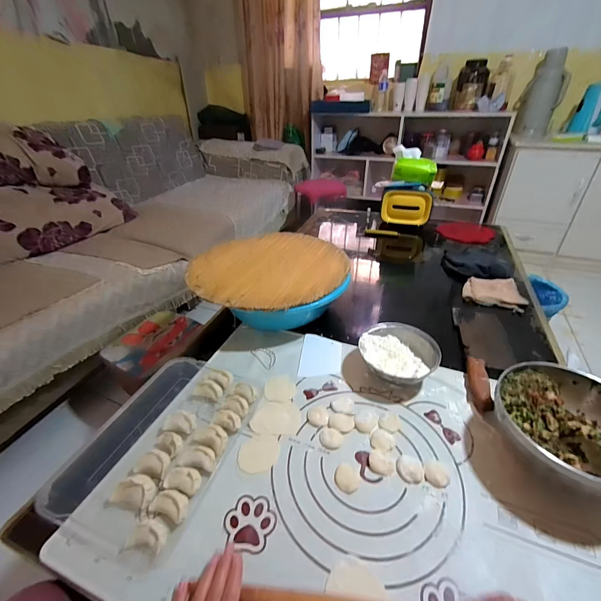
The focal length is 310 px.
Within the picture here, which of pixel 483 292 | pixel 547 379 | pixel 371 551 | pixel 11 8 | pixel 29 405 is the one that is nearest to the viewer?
pixel 371 551

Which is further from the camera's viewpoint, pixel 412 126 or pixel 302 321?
pixel 412 126

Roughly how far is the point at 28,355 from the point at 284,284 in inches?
29.73

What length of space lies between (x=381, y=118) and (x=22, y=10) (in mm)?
2179

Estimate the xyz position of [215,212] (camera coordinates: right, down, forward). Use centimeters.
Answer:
(-46.3, -48.2, 170.8)

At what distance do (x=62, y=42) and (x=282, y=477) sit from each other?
7.589ft

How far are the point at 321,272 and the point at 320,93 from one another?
2.32 metres

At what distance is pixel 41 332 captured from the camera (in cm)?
90.3

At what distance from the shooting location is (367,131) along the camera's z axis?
2.47 m

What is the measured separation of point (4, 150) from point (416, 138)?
100.95 inches

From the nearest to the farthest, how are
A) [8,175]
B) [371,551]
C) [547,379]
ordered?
1. [371,551]
2. [547,379]
3. [8,175]

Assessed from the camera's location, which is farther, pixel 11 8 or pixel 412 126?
pixel 412 126

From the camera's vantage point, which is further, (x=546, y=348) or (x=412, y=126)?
(x=412, y=126)

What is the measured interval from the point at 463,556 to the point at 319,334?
0.46 m

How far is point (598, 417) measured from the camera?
495 millimetres

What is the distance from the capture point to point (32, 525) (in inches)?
17.72

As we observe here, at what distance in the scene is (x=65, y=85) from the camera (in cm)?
171.7

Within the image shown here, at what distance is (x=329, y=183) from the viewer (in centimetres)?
207.2

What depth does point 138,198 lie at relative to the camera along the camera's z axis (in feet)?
6.55

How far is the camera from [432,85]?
7.652ft

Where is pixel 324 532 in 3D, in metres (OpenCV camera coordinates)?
(0.032, 0.304, 0.411)

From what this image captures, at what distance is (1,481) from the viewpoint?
1077mm

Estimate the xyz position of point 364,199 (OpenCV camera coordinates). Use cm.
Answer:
(53.6, -83.8, 261.1)
